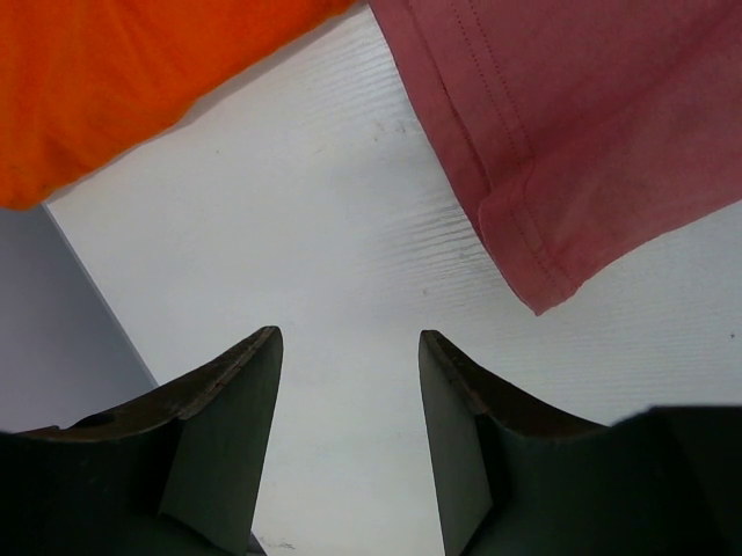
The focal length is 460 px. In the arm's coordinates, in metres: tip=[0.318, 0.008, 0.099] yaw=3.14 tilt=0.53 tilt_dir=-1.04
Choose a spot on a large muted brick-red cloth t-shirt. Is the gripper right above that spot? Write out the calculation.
Large muted brick-red cloth t-shirt: pixel (581, 121)
Where the gripper would land: (405, 250)
Offset right in the picture ≈ 0.068 m
Offset up in the picture ≈ 0.063 m
Picture right, in the arm's axes = (cos(yaw), sin(yaw)) = (cos(3.14), sin(3.14)) = (-1.000, 0.002)
Picture up, in the arm's axes = (-sin(yaw), cos(yaw)) = (-0.002, -1.000)
Move = offset right × picture right + offset up × picture up = 0.068 × (-1.000, 0.002) + 0.063 × (-0.002, -1.000) = (-0.068, -0.063) m
New position = tip + move = (0.318, 0.008) + (-0.068, -0.063) = (0.250, -0.055) m
Distance to move = √((-0.068)² + (-0.063)²) = 0.093 m
Lined up (within 0.02 m)? 0.093 ≥ 0.02, so no
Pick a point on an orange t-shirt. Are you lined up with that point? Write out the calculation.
Orange t-shirt: pixel (99, 74)
Where the gripper would land: (405, 250)
Offset right in the picture ≈ -0.140 m
Offset up in the picture ≈ 0.079 m
Picture right, in the arm's axes = (cos(yaw), sin(yaw)) = (cos(3.14), sin(3.14)) = (-1.000, 0.002)
Picture up, in the arm's axes = (-sin(yaw), cos(yaw)) = (-0.002, -1.000)
Move = offset right × picture right + offset up × picture up = -0.140 × (-1.000, 0.002) + 0.079 × (-0.002, -1.000) = (0.140, -0.079) m
New position = tip + move = (0.318, 0.008) + (0.140, -0.079) = (0.458, -0.071) m
Distance to move = √(0.140² + (-0.079)²) = 0.161 m
Lined up (within 0.02 m)? 0.161 ≥ 0.02, so no
